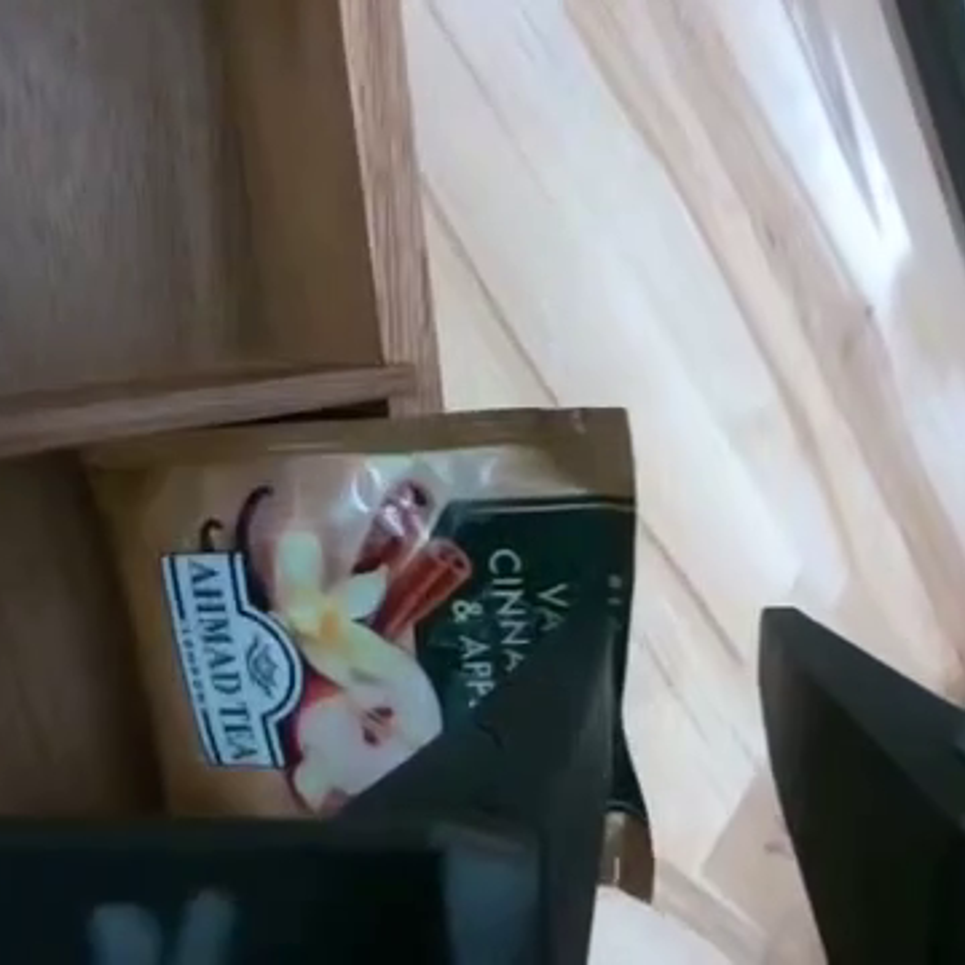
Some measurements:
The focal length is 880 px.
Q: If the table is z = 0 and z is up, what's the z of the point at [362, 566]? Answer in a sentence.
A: Its height is 2.1 inches.
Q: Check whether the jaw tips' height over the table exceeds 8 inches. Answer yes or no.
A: no
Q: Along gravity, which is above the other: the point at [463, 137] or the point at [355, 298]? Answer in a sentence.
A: It's the point at [355, 298].
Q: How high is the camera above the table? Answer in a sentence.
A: It's 6.0 inches up.
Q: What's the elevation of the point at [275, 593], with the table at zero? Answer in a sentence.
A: It's 1.7 inches up.
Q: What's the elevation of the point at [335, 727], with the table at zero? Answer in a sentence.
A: Its height is 1.8 inches.
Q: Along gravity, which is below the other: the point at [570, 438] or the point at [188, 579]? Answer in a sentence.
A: The point at [188, 579] is lower.
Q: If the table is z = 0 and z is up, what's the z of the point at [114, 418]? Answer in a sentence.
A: It's 2.0 inches up.
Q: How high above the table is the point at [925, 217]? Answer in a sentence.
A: It's 0.0 inches up.
